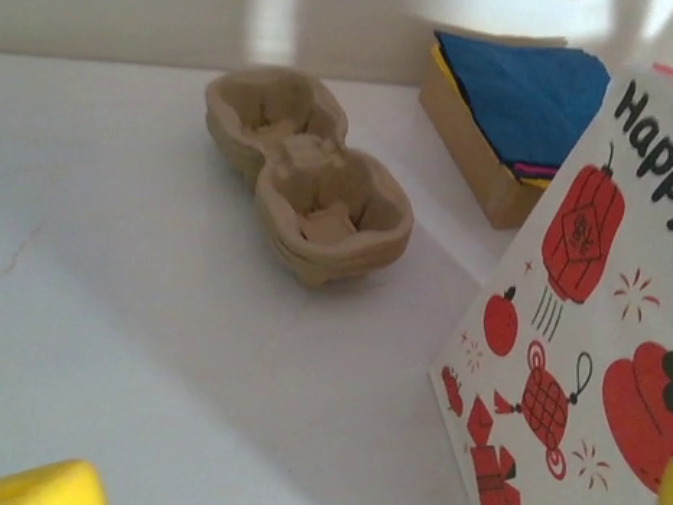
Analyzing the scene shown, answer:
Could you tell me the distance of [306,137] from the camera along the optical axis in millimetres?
451

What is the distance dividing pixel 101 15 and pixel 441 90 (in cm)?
34.5

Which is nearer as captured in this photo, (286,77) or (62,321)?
(62,321)

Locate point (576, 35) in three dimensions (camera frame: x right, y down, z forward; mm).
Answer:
(290, -262, 676)

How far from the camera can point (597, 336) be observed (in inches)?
9.35

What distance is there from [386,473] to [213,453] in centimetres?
11.0

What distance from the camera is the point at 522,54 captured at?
621 millimetres

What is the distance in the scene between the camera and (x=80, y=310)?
0.396 m

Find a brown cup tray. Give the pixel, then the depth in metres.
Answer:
(305,178), 0.437 metres

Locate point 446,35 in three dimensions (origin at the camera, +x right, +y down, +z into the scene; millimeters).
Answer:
(117, -228, 599)

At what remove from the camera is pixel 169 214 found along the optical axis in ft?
1.537

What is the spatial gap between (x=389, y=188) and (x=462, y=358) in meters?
0.143

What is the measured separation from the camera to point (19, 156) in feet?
1.576

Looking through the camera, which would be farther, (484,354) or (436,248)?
(436,248)

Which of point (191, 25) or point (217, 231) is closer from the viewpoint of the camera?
point (217, 231)

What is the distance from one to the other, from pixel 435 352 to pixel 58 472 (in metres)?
0.361

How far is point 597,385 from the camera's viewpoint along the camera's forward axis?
0.238m

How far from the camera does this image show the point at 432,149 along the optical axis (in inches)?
23.18
